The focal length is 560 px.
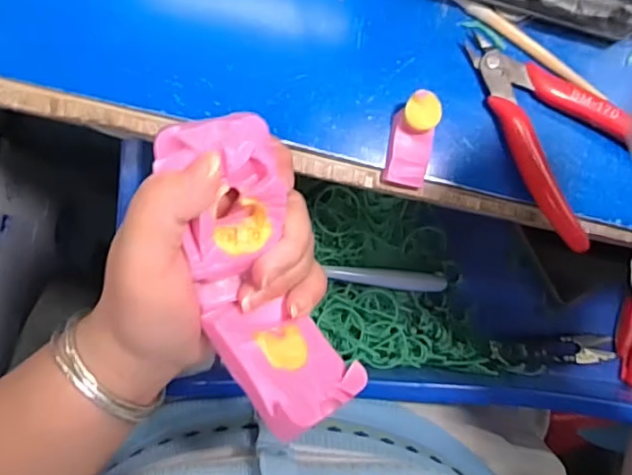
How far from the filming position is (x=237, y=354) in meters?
0.232

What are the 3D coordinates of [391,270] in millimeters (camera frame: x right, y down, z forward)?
(58, 26, 431)

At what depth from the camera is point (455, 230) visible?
1.466 feet

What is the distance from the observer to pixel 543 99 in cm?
30.1

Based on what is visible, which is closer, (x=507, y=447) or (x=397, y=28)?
(x=397, y=28)

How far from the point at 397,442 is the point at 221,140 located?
23.7 cm

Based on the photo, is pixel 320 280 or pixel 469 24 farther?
pixel 469 24

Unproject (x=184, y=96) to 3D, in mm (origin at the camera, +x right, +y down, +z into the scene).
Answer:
(-68, -72, 289)

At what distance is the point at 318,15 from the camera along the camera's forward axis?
0.297 m

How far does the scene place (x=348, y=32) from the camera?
0.298m

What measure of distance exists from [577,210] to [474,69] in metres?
0.095

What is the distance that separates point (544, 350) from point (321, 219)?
0.207 meters

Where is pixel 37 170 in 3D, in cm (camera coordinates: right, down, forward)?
(-24.1, -5.8, 48.4)

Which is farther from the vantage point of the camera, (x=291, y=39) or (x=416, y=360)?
(x=416, y=360)

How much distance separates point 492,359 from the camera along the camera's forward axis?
1.392ft

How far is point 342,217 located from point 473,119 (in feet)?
0.448

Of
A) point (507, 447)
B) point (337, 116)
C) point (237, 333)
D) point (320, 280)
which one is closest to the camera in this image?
point (237, 333)

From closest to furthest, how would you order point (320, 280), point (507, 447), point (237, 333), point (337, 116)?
point (237, 333)
point (320, 280)
point (337, 116)
point (507, 447)

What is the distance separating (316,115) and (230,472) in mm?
185

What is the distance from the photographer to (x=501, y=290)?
0.447m

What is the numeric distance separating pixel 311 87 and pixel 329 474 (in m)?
0.196

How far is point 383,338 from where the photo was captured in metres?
0.427

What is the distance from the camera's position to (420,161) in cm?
29.4
